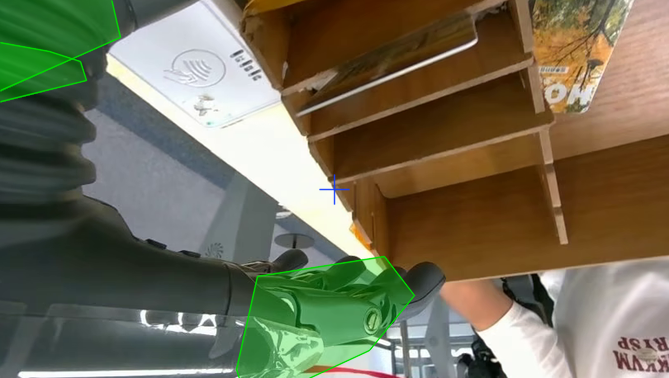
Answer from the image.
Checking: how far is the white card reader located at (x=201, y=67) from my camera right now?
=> 21.3 cm
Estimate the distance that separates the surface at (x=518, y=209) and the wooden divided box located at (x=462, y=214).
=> 3.0 cm
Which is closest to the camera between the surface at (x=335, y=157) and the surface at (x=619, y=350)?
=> the surface at (x=335, y=157)
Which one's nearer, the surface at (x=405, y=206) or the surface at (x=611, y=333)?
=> the surface at (x=405, y=206)
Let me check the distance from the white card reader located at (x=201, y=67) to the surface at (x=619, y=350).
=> 85.1 cm
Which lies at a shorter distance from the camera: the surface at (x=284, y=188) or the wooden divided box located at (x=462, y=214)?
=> the wooden divided box located at (x=462, y=214)
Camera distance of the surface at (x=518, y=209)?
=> 20.1 cm
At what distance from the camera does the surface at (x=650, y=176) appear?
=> 17.6 cm
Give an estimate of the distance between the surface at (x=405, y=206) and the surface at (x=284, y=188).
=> 18.8 cm
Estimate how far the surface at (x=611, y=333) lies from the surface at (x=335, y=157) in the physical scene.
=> 78.4 cm
